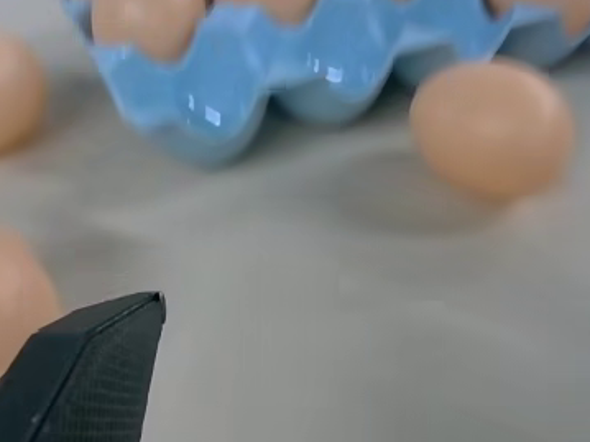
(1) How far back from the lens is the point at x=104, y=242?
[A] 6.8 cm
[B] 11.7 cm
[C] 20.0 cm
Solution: [C] 20.0 cm
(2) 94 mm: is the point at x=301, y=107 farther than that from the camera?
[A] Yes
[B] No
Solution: [A] Yes
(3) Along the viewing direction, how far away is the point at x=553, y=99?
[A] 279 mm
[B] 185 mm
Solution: [B] 185 mm
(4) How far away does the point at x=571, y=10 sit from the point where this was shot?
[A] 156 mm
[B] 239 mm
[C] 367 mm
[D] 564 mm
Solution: [B] 239 mm
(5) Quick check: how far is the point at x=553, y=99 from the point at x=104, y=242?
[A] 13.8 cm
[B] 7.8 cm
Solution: [A] 13.8 cm
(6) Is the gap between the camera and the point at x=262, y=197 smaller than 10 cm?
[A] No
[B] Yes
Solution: [A] No
